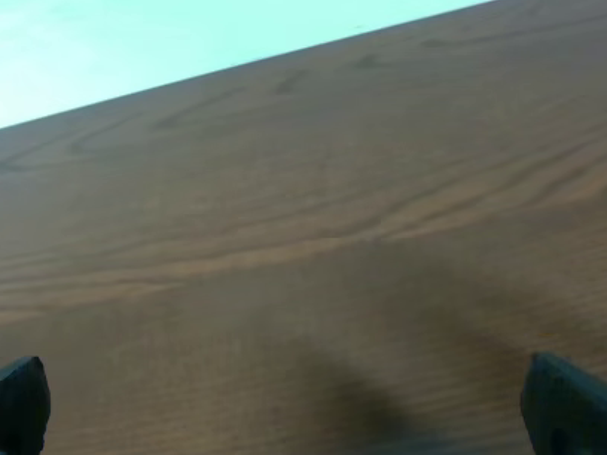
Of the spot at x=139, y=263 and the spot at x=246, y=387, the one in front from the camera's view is the spot at x=246, y=387.
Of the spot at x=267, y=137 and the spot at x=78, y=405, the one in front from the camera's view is the spot at x=78, y=405.
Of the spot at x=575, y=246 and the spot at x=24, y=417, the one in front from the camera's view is the spot at x=24, y=417.
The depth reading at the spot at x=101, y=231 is 0.40 m.
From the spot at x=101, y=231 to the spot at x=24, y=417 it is 0.34 m.
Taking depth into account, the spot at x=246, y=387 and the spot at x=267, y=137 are 0.25 m apart.
